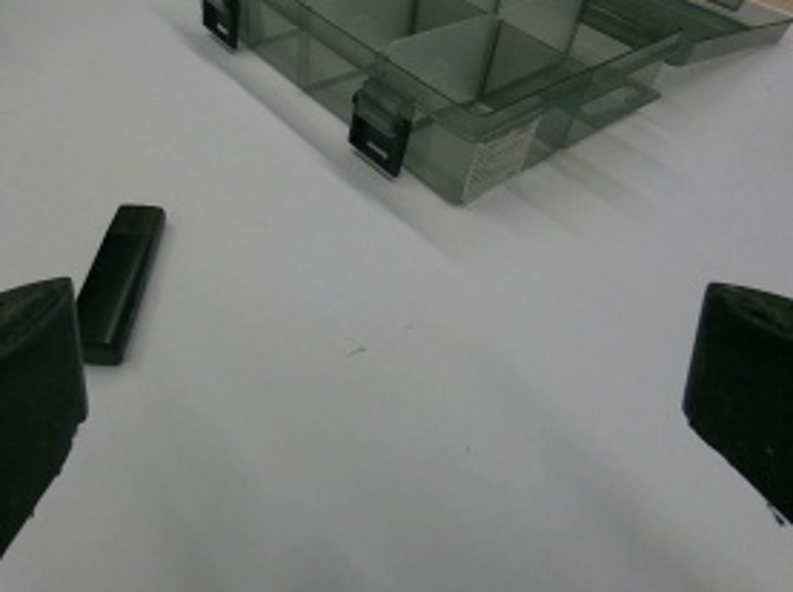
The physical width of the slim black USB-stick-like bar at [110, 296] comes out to 1.6 cm.
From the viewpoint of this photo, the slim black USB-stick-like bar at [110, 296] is 18.3 cm away.
